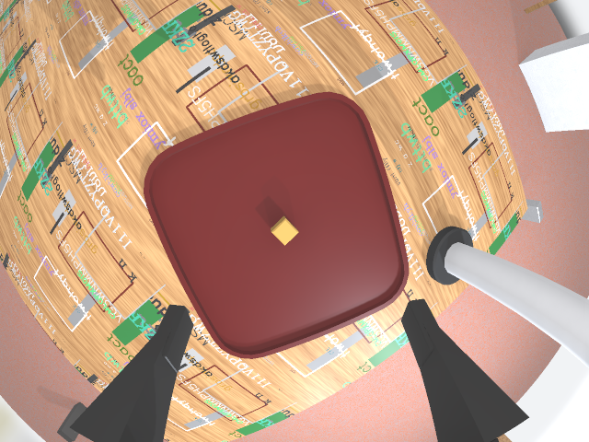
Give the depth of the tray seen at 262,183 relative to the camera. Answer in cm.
27.3 cm

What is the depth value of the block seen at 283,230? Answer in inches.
10.3 in

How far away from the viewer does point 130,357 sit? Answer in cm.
28.7 cm

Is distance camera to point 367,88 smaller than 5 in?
No

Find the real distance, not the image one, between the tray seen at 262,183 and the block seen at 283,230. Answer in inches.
2.3 in

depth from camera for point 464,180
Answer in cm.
31.3 cm

